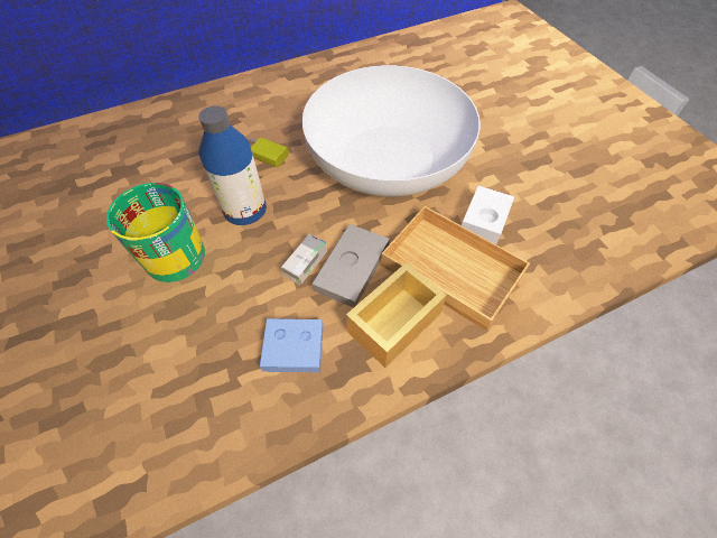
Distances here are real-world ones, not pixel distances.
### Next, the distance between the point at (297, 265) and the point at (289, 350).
106mm

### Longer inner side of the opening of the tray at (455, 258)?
143mm

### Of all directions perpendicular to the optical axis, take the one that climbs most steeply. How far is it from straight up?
57 degrees

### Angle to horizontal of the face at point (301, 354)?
0 degrees

